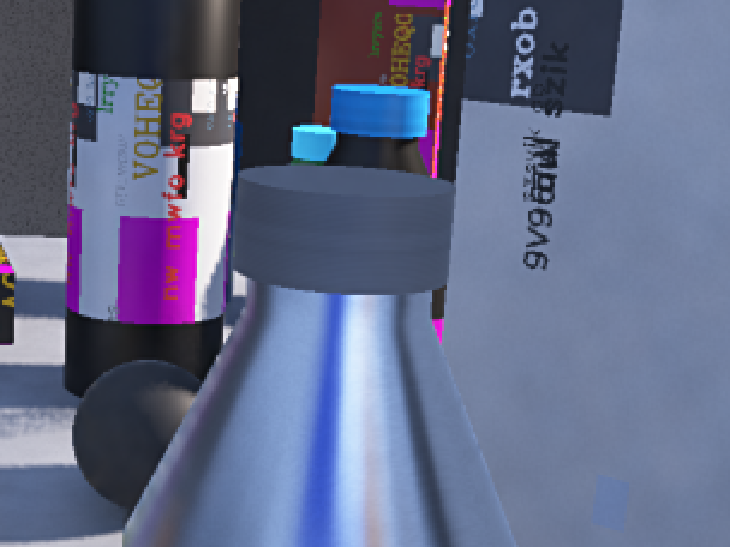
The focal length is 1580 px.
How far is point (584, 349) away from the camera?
1.043 feet

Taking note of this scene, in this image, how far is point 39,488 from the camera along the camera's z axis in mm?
603

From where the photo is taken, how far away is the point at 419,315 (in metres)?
0.216

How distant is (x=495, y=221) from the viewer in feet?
1.072

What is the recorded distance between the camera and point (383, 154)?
48.6cm

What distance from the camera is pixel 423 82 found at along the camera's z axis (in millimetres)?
882
